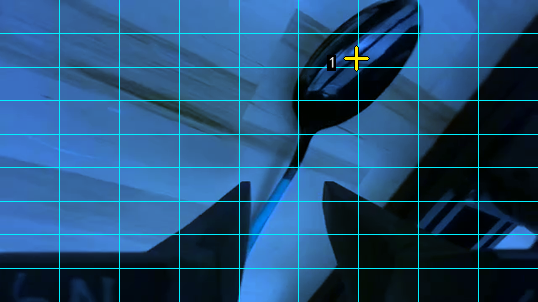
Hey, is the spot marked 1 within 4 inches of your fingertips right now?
Yes.
